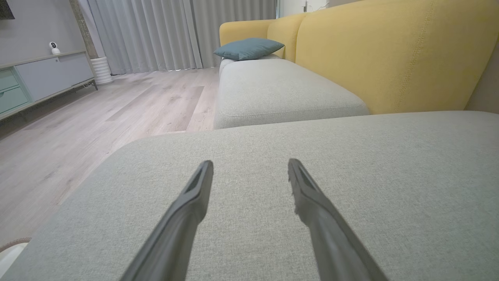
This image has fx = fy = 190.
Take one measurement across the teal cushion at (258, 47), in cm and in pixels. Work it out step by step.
Real size ≈ 66.2 cm
Edges: (213, 52), (284, 45)
Size in pixels = √((284 - 213)² + (52 - 45)²) = 71 px
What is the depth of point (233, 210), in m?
0.247
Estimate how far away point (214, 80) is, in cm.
255.5
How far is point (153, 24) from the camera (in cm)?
311.7
